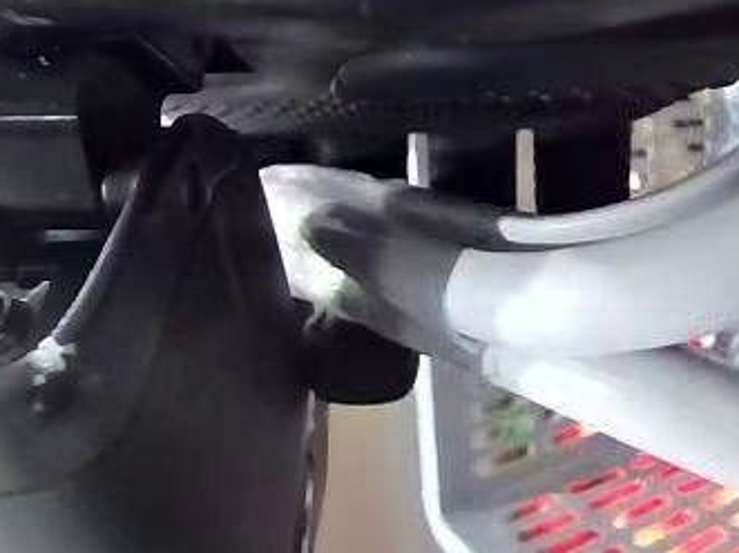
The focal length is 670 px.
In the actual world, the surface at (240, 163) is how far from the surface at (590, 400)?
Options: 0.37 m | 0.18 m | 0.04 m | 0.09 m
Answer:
0.04 m
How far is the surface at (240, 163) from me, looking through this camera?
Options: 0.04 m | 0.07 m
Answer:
0.07 m
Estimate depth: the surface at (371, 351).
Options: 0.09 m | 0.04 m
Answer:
0.09 m
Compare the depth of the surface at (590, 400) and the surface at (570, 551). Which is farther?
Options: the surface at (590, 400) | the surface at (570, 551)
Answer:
the surface at (570, 551)
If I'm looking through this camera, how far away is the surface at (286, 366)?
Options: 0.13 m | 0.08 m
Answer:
0.08 m
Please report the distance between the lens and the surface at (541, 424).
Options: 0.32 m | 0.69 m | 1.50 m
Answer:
0.32 m
